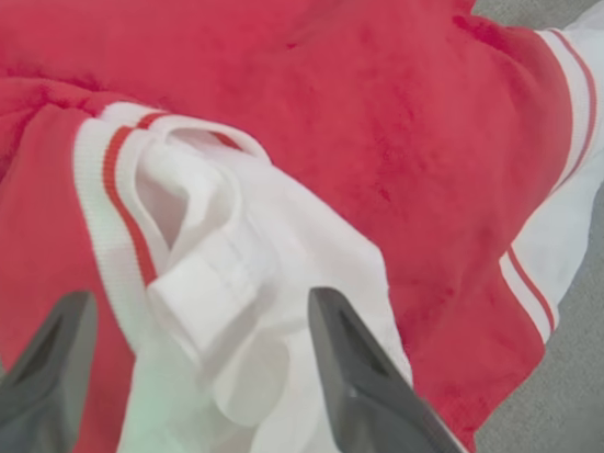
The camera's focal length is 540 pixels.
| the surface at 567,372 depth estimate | 26.6 cm. |
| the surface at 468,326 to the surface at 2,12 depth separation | 8.5 cm. |
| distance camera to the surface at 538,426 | 25.9 cm. |
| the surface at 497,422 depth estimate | 24.6 cm. |
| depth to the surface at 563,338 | 26.4 cm. |
